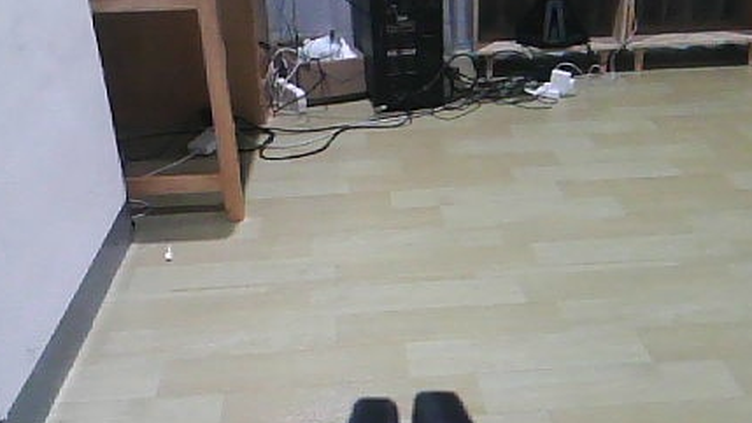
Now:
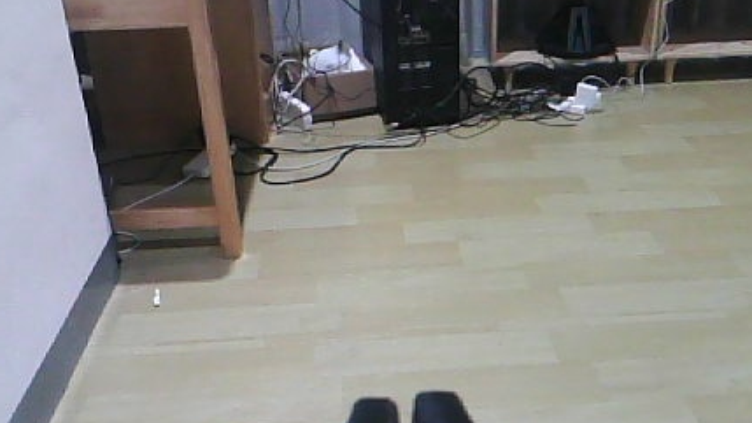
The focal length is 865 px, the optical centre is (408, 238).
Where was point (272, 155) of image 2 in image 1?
[269, 135]
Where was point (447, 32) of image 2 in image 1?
[431, 21]
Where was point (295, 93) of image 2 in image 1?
[290, 79]
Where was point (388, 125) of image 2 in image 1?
[377, 108]
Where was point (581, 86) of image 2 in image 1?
[555, 73]
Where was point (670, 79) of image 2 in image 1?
[639, 67]
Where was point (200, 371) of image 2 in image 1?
[210, 311]
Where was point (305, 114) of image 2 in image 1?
[300, 98]
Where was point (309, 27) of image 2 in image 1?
[303, 18]
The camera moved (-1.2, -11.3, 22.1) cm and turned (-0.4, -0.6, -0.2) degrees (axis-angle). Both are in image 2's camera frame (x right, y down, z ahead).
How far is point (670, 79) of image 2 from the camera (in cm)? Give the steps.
Match in image 1: (639, 67)
Lens distortion: small
Corrected for the turn = (639, 67) rotated by (0.4, 0.6, 0.2) degrees = (650, 61)
Disparity in x = 650 - 670 = -20 px
Pixels from centre = 650 - 408 = 242 px
Depth = (focal length * move right - pixels from centre * move ahead) / disparity = (865 * (-1.2) - 242 * 22.1) / (-20) = (-1038 - 5348.2) / (-20) = -6386.2 / (-20) = 319.3 cm
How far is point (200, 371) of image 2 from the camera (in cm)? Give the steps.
Match in image 1: (210, 311)
Lens distortion: small
Corrected for the turn = (210, 311) rotated by (0.4, 0.6, 0.2) degrees = (219, 304)
Disparity in y = 304 - 371 = -67 px
Pixels from centre = 304 - 238 = 66 px
Depth = (focal length * move down - pixels from centre * move ahead) / disparity = (865 * (-11.3) - 66 * 22.1) / (-67) = (-9774.5 - 1458.6) / (-67) = -11233.1 / (-67) = 167.7 cm
